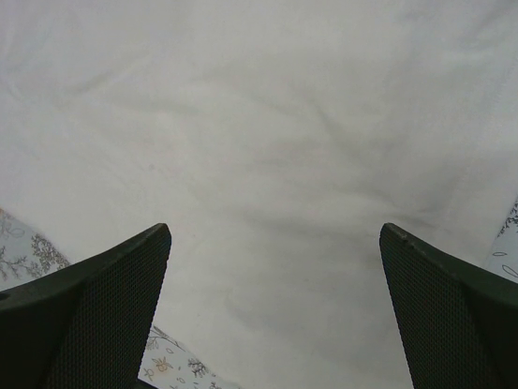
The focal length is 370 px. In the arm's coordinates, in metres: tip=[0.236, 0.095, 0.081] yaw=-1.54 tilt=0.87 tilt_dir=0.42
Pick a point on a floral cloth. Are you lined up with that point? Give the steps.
Floral cloth: pixel (16, 255)
Where the gripper would land if lowered straight down: (326, 207)
Error right in the picture ≈ -0.300 m
Error up in the picture ≈ -0.065 m
Picture right, in the arm's axes = (cos(yaw), sin(yaw)) = (cos(-1.54), sin(-1.54)) = (0.031, -1.000)
Picture up, in the arm's axes = (-sin(yaw), cos(yaw)) = (1.000, 0.031)
Move = error right · picture right + error up · picture up = -0.300 · (0.031, -1.000) + (-0.065) · (1.000, 0.031) = (-0.074, 0.298) m
New position = tip + move = (0.236, 0.095) + (-0.074, 0.298) = (0.162, 0.393) m
Distance to move = √((-0.074)² + 0.298²) = 0.307 m
Lined up (within 0.02 m)? 0.307 ≥ 0.02, so no
